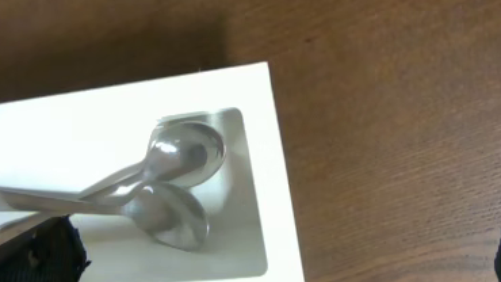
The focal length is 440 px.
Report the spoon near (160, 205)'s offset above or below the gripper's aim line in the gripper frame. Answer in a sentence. The up/down offset of the spoon near (160, 205) from the tool axis, in the tool frame, is 0.116 m down.
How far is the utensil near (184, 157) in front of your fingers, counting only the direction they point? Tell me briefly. Around 0.155 m to go.
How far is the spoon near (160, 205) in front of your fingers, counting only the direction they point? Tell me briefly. Around 0.147 m to go.
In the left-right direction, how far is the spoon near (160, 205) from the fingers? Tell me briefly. Probably 0.079 m left.
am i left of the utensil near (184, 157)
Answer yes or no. No.
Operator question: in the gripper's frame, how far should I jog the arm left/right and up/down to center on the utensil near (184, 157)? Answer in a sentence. The gripper should go 0.063 m left and 0.086 m down.
